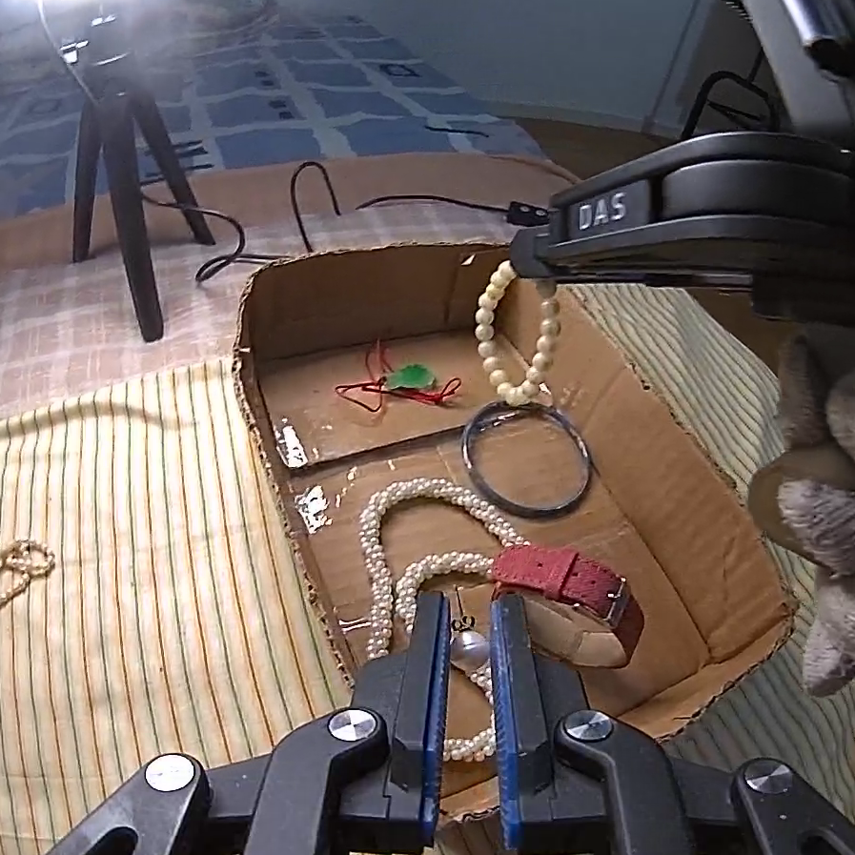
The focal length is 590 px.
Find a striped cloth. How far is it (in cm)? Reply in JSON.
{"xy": [174, 632], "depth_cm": 21.5}
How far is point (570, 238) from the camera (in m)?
0.130
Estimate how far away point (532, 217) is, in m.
0.474
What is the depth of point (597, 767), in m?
0.072
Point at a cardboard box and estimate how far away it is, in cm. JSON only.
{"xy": [661, 516], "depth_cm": 27.4}
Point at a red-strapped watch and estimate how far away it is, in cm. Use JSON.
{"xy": [560, 576], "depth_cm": 19.7}
